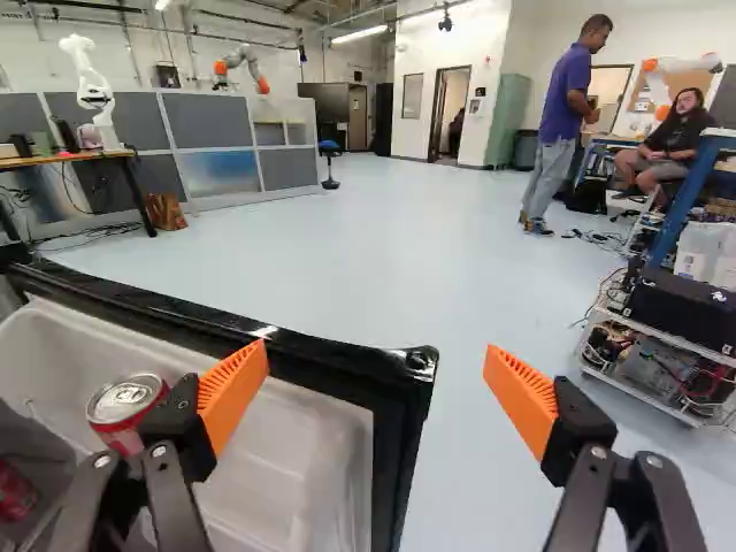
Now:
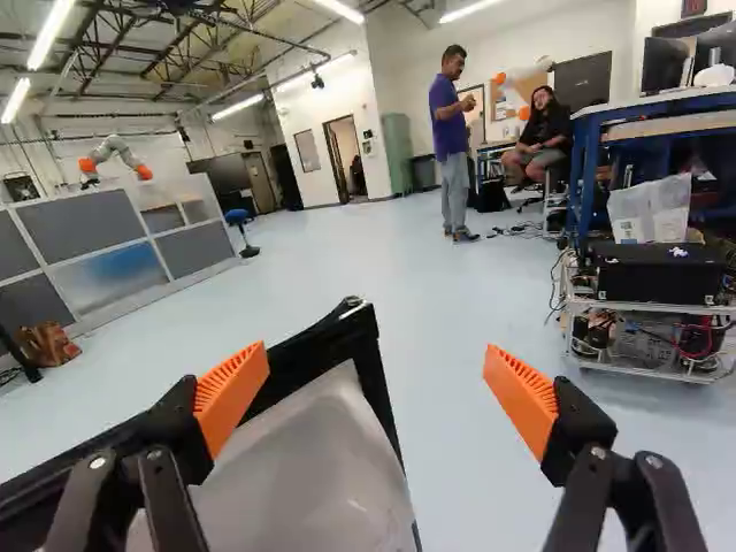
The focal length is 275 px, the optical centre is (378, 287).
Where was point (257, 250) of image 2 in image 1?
[337, 184]
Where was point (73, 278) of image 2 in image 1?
[191, 165]
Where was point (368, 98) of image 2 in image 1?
[494, 51]
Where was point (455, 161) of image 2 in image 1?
[564, 146]
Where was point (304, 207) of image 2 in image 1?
[390, 155]
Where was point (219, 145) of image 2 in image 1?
[331, 71]
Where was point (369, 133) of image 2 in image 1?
[482, 91]
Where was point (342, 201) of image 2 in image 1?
[429, 159]
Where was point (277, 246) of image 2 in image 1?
[356, 186]
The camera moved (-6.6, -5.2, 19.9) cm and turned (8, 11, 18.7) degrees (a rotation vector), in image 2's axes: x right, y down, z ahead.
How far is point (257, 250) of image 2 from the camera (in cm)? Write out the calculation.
Same point in image 1: (337, 184)
Lens distortion: small
Corrected for the turn = (337, 184) rotated by (-8, -11, -18.7) degrees = (258, 248)
Disparity in y = 248 − 250 = -2 px, too small to triangulate
Estimated depth ≈ 425.0 cm
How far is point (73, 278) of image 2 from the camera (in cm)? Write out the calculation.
Same point in image 1: (191, 165)
Lens distortion: too large to triangulate
Estimated depth ≈ 247.3 cm
